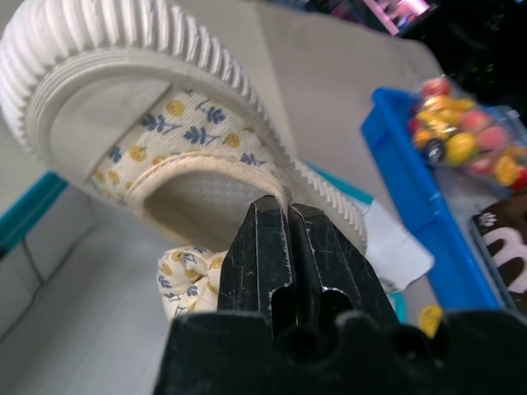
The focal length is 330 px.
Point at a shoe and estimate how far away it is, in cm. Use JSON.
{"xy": [121, 92], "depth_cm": 9.5}
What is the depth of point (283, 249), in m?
0.07
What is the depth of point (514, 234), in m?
0.29
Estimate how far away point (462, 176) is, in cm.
36.5
